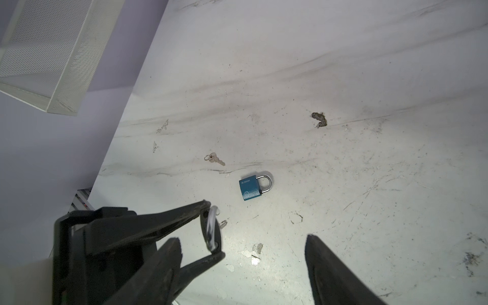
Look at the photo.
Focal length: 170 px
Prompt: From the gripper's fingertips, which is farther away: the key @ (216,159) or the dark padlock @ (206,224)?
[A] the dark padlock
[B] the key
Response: [B]

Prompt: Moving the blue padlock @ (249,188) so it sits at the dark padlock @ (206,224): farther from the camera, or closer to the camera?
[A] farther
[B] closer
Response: [B]

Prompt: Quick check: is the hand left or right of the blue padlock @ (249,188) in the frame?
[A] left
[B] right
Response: [A]

